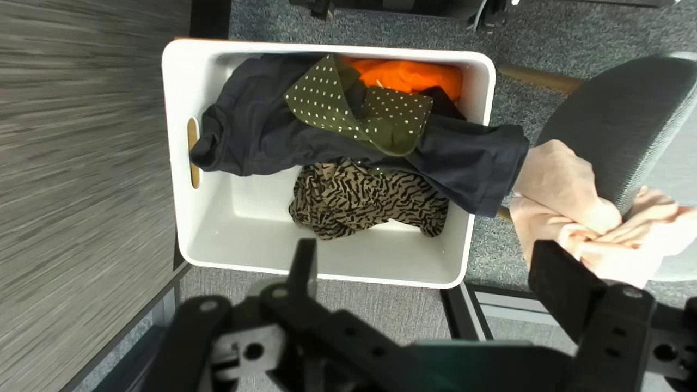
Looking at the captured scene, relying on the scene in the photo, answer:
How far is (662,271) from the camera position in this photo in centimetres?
85.1

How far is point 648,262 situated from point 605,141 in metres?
0.179

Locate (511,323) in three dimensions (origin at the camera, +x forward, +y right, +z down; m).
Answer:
(1.322, 0.532, 0.414)

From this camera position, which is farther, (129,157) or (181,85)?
(129,157)

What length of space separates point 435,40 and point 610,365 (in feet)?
3.927

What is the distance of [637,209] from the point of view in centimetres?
48.1

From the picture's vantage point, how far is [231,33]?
1.223m

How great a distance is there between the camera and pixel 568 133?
2.274 ft

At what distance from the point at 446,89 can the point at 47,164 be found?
2.124 feet

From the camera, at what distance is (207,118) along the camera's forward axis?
560 millimetres

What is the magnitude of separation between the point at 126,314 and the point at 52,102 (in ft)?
1.989

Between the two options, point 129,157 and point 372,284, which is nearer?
point 129,157

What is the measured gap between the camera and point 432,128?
1.618ft

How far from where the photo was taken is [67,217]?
736 millimetres

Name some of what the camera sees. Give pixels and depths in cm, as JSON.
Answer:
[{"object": "dark cloth", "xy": [262, 120], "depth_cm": 55.0}, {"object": "olive dotted cloth", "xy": [318, 100], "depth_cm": 48.7}, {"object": "striped cloth", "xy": [353, 196], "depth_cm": 58.9}, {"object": "white box", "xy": [391, 261], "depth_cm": 57.1}]

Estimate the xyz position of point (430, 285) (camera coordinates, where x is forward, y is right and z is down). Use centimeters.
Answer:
(52.6, 10.6, 11.4)

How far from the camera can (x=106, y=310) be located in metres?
0.935

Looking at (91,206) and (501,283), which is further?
(501,283)
